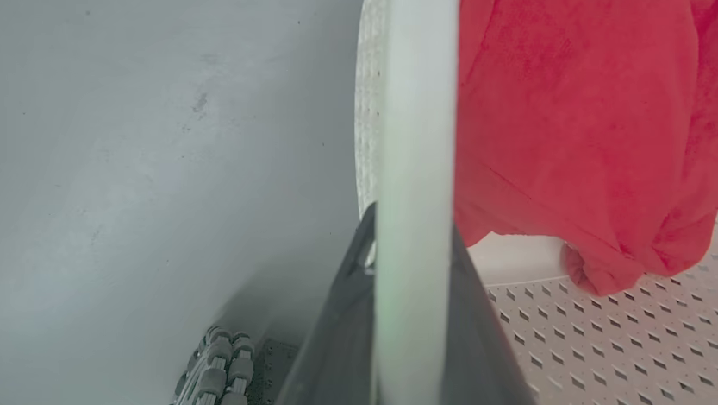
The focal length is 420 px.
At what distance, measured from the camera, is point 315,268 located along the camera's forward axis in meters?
0.47

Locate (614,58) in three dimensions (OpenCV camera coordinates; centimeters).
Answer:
(12.4, -7.0, 18.7)

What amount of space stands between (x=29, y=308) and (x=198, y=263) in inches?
6.33

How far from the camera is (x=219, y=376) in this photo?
1.253 ft

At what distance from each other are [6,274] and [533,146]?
1.577ft

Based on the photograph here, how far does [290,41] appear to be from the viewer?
1.281 ft

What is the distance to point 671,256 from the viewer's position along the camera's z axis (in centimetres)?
23.4

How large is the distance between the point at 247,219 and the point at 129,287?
133 millimetres

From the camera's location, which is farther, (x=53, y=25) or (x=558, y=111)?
(x=53, y=25)

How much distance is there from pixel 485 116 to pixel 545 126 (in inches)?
1.18

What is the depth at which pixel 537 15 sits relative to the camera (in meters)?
0.19

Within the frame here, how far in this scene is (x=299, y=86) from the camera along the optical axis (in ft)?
1.33

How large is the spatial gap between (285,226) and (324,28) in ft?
0.65

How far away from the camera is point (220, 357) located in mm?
403

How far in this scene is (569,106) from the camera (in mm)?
194

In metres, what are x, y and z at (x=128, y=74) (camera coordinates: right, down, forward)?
(-0.197, -0.110, 0.384)

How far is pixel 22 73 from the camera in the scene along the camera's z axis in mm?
375

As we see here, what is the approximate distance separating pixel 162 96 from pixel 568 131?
1.127 ft

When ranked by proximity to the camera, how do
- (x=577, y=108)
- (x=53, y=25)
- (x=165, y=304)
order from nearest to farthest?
(x=577, y=108), (x=53, y=25), (x=165, y=304)

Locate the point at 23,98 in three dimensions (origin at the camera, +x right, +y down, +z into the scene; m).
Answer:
(-0.281, -0.088, 0.381)

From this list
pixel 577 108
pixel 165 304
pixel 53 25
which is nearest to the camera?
pixel 577 108

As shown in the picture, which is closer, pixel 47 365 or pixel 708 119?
pixel 708 119
